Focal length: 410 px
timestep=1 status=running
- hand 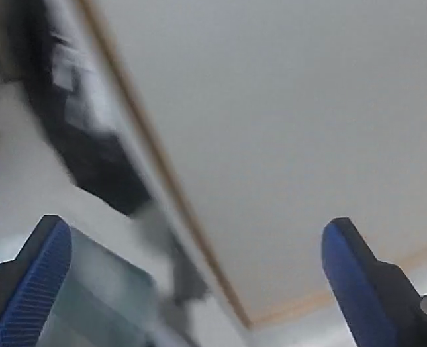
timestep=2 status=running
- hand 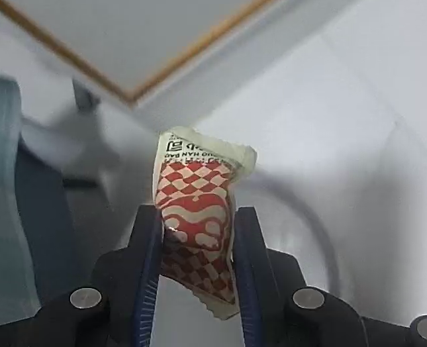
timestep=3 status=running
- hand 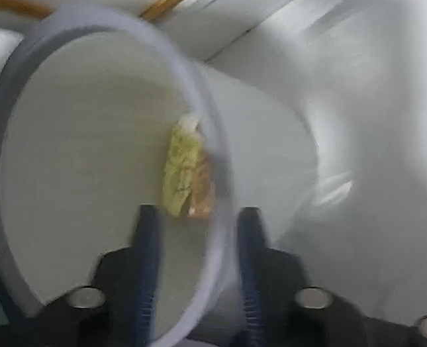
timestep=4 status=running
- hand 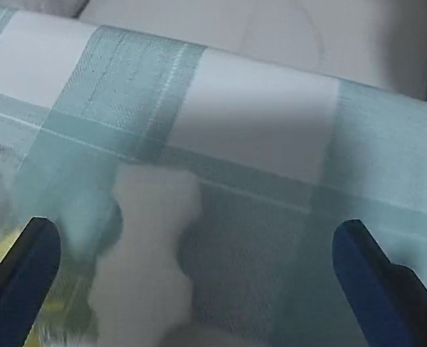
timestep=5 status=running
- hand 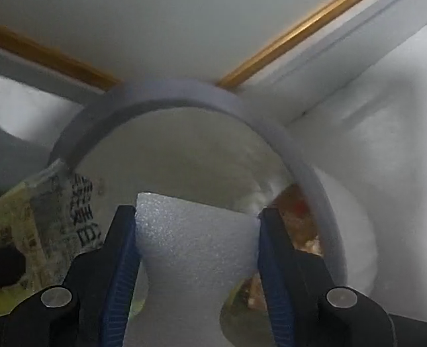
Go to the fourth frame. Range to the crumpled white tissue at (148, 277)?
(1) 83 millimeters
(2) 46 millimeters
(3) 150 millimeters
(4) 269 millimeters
3

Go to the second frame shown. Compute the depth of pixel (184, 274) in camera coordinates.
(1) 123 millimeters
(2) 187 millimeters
1

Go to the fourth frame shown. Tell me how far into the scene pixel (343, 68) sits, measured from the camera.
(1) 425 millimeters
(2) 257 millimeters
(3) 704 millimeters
3

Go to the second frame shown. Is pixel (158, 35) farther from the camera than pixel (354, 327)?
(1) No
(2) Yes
2

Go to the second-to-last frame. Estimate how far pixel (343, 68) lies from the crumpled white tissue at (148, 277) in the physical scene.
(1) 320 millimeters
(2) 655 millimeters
2

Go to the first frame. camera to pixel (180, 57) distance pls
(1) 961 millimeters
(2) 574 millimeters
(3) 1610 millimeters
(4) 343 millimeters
4

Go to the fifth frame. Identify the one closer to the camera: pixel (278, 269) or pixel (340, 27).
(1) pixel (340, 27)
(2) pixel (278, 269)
2

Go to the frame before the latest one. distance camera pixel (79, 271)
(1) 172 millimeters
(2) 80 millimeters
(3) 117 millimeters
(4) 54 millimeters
1

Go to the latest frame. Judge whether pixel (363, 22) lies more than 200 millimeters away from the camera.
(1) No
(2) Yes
2

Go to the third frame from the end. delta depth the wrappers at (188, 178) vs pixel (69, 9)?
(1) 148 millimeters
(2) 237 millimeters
1

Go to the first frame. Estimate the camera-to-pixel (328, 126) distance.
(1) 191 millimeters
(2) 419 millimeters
2

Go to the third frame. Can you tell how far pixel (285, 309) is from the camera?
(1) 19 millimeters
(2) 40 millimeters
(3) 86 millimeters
3

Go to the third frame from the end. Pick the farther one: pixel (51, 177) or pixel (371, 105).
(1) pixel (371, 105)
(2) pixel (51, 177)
1

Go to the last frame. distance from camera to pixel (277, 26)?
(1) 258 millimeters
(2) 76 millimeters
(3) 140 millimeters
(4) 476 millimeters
1

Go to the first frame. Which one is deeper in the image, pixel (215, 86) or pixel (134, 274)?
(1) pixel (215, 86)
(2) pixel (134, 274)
2

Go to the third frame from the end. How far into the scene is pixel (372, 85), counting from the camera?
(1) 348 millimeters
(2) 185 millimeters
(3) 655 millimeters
1

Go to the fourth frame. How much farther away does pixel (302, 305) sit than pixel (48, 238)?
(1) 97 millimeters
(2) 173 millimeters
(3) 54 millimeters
3

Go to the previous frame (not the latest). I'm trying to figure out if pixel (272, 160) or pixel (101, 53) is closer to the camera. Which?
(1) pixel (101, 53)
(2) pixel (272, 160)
2

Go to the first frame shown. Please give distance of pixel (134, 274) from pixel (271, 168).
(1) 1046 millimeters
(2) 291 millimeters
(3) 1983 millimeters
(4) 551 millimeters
2

